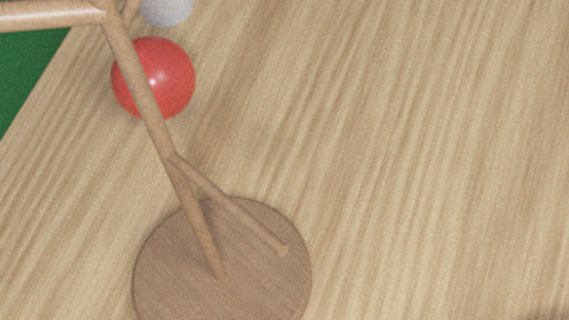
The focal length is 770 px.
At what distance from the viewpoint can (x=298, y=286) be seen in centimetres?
51.6

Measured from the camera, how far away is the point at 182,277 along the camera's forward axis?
0.529m

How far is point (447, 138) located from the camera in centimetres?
58.4

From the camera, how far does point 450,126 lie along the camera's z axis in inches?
23.22

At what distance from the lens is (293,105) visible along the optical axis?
0.617 metres

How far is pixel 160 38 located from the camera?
59.0cm

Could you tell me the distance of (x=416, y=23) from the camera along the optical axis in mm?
649

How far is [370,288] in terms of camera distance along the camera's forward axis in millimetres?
525

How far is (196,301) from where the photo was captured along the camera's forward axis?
0.518 metres
